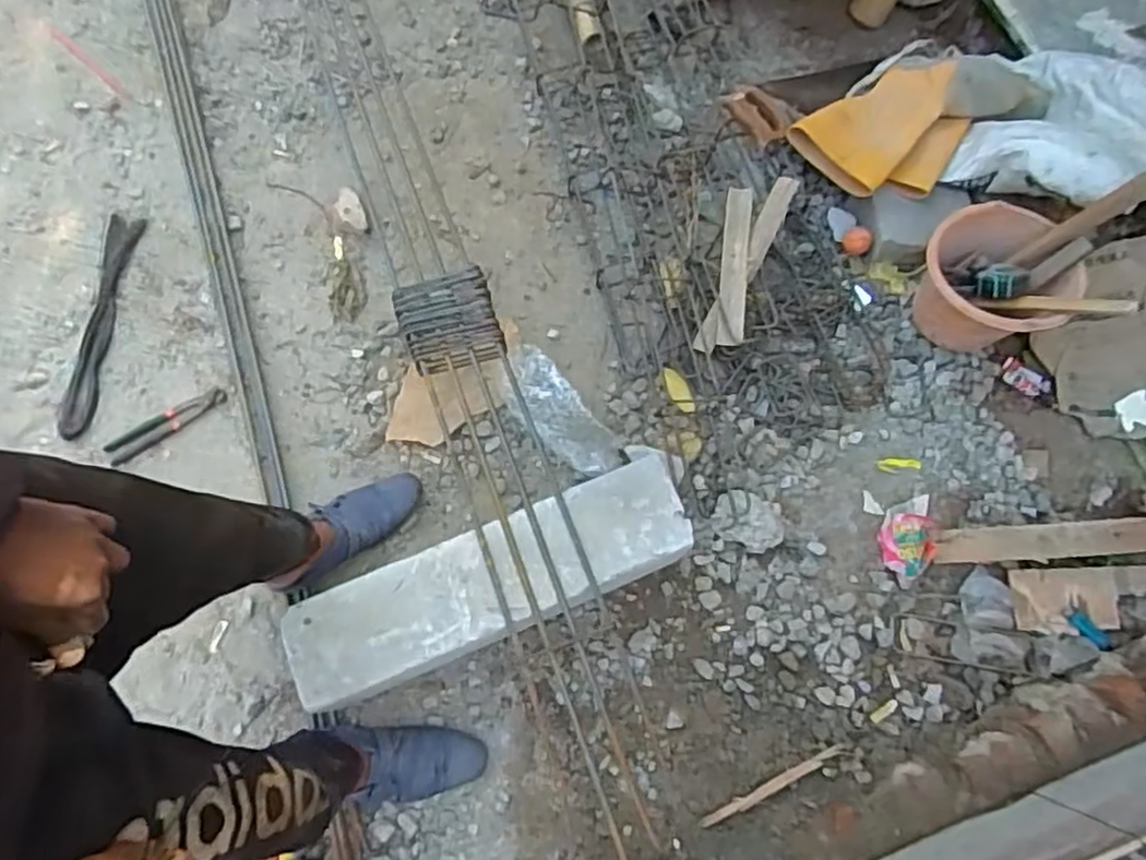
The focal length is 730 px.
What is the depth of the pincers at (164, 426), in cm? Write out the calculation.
Endpoints: (111, 459), (225, 391)
Actual size ≈ 24.2 cm
Size in the image = √((225 - 111)² + (459 - 391)²) = 133 px
Depth = focal length · actual size / size in the image = 730 · 24.2 / 133 = 132.8 cm
